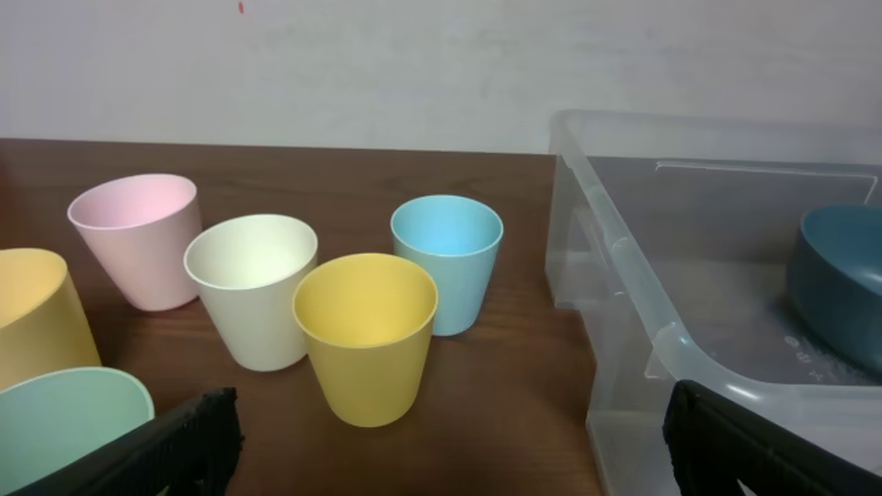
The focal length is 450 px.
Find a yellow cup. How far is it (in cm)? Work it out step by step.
Pixel: (365, 298)
Opposite edges: (350, 257), (403, 412)
Size in the image = √((403 − 350)² + (412 − 257)²) = 164 px
Actual size ≈ 9.8 cm
Depth = focal length × actual size / size in the image = 450 × 9.8 / 164 = 26.9 cm
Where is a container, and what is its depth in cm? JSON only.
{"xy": [686, 192], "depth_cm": 37.6}
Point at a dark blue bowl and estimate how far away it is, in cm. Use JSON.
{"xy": [834, 267], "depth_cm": 30.0}
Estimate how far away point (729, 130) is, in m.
0.35
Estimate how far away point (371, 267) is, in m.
0.27
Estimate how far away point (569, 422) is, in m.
0.28
